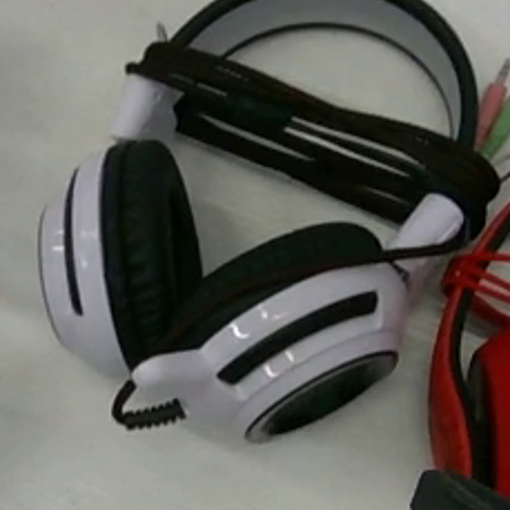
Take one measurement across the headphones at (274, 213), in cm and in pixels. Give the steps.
True span: about 14.0 cm
Edge pixels: (117, 116), (408, 297)
Apparent span = sqrt((408 - 117)^2 + (297 - 116)^2) = 343 px
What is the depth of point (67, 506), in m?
0.412
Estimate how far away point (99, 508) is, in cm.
40.8
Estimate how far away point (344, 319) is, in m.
0.303
